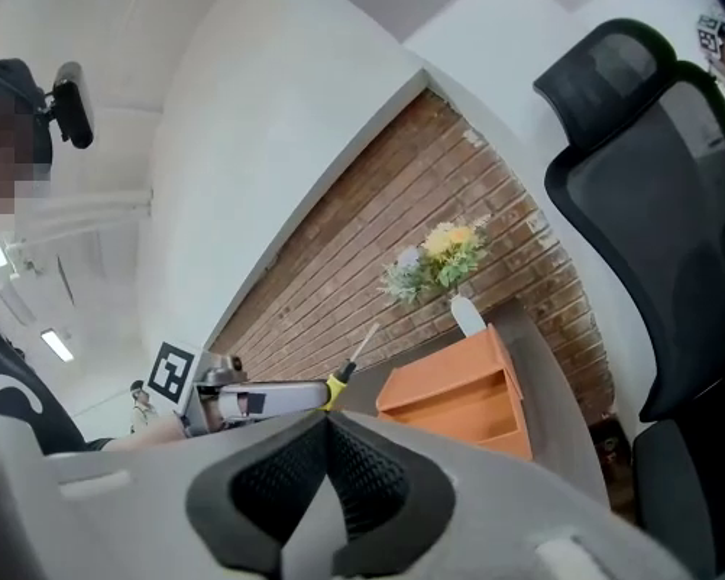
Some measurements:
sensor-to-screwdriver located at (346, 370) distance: 8.2 in
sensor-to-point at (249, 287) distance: 42.0 in
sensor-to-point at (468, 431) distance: 11.4 in
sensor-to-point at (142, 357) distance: 93.5 in
